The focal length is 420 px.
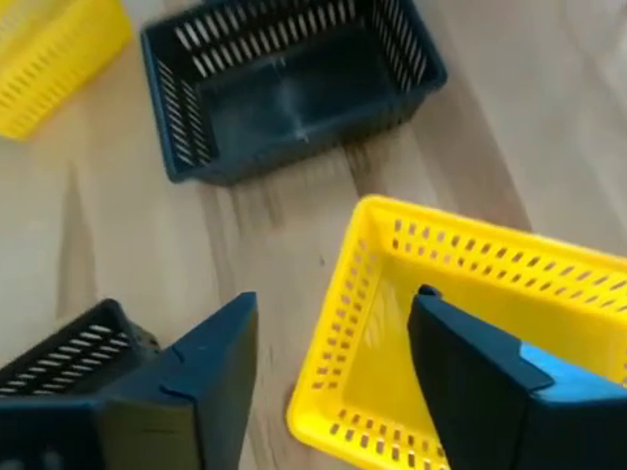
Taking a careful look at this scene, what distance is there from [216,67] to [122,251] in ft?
0.469

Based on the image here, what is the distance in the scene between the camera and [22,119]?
30.7 cm

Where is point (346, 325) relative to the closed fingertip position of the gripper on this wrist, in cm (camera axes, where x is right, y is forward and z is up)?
(1.1, 10.3, -2.6)

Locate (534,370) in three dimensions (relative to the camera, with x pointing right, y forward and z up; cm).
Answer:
(3.5, 6.7, -2.1)

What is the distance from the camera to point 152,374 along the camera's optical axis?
0.204 feet

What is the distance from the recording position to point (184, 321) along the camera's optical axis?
259 mm

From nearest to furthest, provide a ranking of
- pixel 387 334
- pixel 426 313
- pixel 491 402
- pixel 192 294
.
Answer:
pixel 491 402 < pixel 426 313 < pixel 387 334 < pixel 192 294

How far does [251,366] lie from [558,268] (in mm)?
163

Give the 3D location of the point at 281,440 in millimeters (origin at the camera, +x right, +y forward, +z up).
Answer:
(-18, 232, -114)

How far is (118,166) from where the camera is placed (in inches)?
11.74

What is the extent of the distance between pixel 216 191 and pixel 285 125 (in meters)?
0.064

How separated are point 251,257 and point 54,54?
0.678ft

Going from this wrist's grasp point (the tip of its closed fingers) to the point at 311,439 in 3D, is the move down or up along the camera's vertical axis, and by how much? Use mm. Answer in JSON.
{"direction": "down", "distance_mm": 67}

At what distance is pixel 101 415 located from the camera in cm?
3.3

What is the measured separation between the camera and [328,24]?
0.291m

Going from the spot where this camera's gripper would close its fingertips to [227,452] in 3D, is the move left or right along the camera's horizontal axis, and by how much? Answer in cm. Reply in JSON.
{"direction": "left", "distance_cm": 2.1}

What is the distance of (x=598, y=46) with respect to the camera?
0.867ft

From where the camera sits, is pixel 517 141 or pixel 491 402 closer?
pixel 491 402

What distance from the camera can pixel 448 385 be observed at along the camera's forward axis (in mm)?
84

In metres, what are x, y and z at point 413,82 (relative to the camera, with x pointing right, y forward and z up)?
(0.058, 0.250, 0.089)

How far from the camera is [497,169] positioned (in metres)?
0.254

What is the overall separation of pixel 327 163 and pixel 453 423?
208 millimetres

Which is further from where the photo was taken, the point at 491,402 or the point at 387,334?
the point at 387,334

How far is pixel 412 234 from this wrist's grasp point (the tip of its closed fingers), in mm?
115

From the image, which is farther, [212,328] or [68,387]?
[68,387]

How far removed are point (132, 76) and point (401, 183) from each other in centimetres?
22.1

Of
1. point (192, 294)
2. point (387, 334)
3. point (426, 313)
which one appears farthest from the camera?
point (192, 294)
